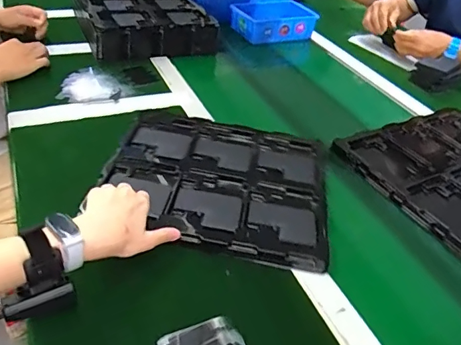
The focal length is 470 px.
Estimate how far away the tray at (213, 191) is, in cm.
70.0
